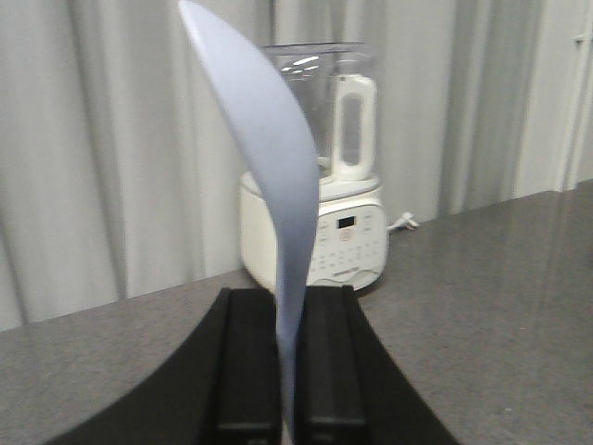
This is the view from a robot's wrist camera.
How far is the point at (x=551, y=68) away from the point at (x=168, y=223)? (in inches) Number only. 34.2
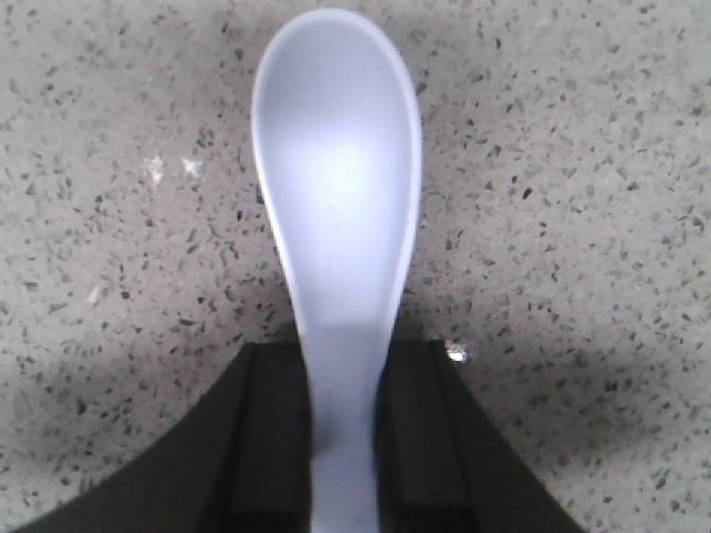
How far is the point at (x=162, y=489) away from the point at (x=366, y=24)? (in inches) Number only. 3.4
